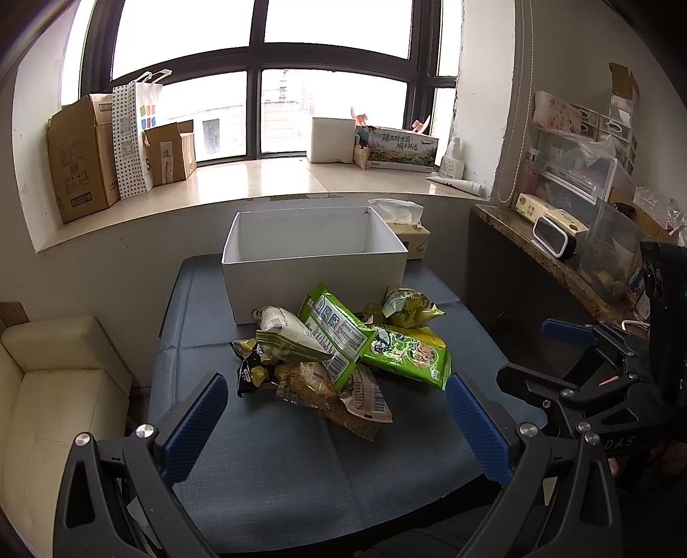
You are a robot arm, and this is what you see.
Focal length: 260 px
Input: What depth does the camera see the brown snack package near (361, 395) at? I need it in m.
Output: around 0.283 metres
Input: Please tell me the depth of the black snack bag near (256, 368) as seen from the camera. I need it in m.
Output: around 0.322 metres
